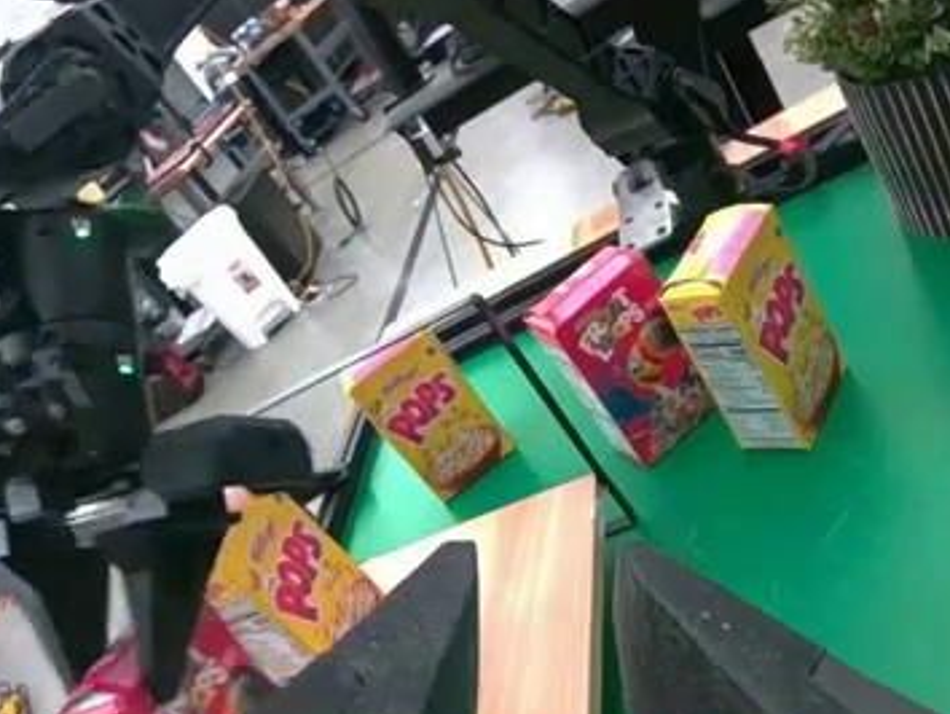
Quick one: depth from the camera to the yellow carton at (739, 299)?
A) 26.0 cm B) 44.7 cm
B) 44.7 cm
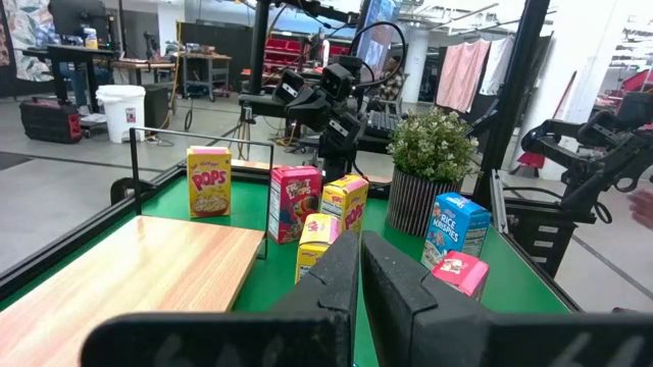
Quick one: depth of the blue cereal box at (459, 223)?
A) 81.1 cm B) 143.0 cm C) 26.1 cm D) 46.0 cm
D) 46.0 cm
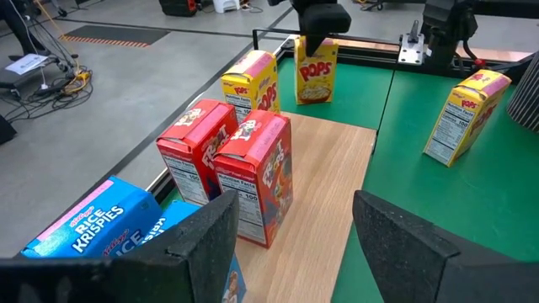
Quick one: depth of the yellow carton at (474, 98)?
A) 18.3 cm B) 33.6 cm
B) 33.6 cm
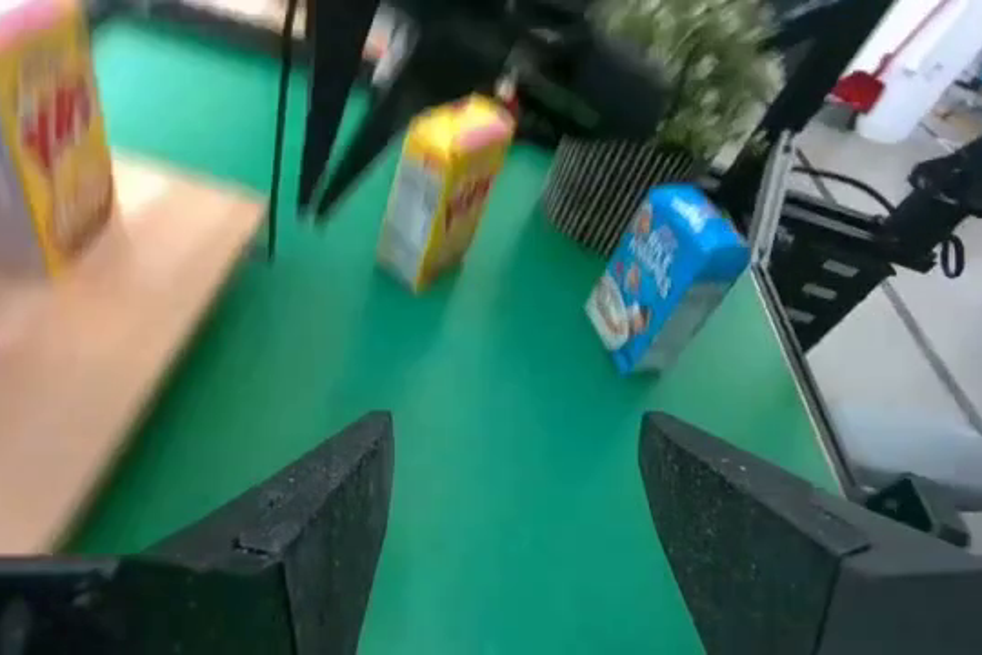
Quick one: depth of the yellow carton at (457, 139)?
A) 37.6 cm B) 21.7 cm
A) 37.6 cm
